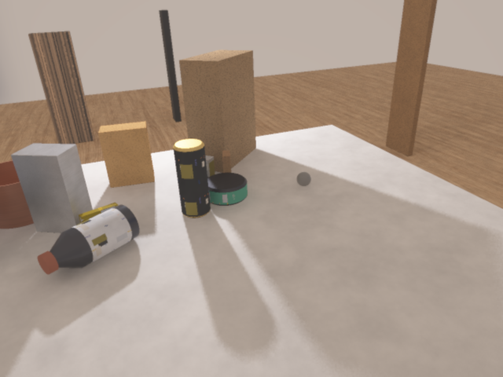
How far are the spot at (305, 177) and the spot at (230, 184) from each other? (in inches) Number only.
6.1
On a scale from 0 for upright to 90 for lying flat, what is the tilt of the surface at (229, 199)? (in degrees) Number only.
0
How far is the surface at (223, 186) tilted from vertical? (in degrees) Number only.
88
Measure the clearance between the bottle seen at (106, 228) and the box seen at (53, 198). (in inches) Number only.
2.0
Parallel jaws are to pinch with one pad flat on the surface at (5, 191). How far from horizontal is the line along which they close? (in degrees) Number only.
3
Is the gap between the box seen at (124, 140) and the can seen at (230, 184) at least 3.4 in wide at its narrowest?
Yes.
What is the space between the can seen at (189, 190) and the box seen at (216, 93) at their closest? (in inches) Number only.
5.9
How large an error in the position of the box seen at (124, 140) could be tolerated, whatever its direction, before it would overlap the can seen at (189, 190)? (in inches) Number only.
5.8
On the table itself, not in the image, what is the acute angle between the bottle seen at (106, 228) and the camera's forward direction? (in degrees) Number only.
38
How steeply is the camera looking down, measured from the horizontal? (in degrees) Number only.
26
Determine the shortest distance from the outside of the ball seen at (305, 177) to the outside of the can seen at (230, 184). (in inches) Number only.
4.1
